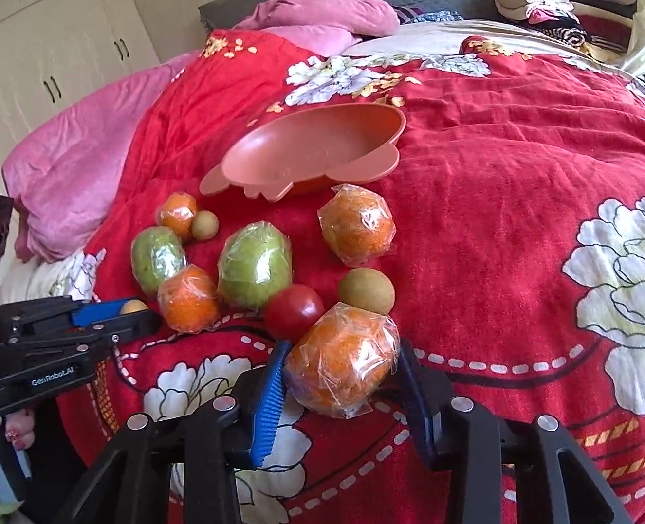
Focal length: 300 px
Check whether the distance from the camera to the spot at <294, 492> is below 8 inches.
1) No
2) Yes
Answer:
2
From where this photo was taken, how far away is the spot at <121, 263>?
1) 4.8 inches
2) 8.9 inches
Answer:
2
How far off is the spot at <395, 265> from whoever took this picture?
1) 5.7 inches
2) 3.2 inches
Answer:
1
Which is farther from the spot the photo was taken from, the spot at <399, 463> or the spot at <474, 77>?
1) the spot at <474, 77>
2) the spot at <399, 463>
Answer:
1
